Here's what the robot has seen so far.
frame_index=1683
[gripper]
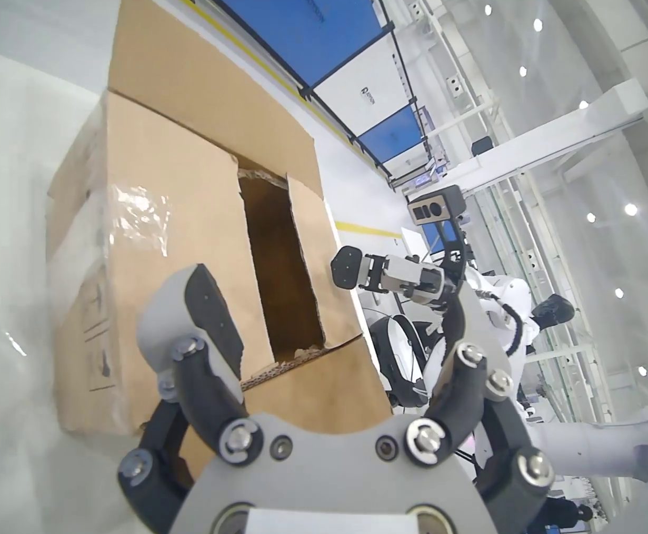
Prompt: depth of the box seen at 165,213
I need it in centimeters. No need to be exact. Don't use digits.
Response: eighteen centimetres

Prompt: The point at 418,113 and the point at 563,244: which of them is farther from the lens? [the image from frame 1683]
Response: the point at 563,244

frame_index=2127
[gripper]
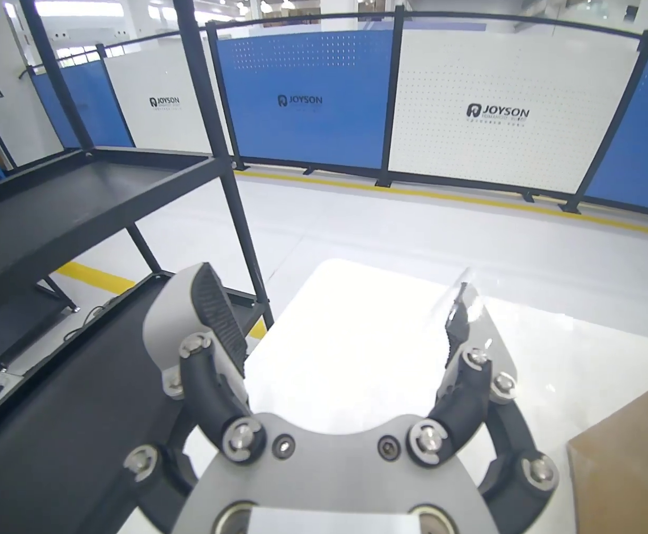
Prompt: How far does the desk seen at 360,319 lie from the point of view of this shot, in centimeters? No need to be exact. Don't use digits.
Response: thirty-three centimetres

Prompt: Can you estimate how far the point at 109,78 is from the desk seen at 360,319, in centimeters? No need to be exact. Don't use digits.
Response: three hundred thirty-four centimetres

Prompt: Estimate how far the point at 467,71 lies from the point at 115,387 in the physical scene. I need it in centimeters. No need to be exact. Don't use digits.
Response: two hundred thirty centimetres

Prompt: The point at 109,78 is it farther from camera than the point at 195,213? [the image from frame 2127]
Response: yes

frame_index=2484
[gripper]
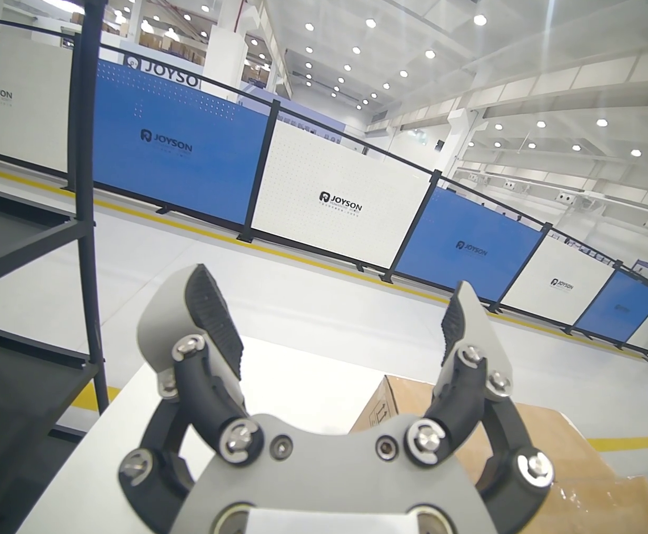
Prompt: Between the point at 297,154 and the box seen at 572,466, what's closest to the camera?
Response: the box seen at 572,466

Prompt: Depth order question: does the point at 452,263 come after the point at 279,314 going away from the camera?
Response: yes

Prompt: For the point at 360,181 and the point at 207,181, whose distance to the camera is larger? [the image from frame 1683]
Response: the point at 360,181

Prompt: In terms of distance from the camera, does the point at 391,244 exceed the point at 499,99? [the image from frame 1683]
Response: no

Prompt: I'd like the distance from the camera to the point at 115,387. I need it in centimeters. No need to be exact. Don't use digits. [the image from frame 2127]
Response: forty-nine centimetres

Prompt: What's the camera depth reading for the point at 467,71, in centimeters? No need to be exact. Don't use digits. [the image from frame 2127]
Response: one hundred fifty-five centimetres

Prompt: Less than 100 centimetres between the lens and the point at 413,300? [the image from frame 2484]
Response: no

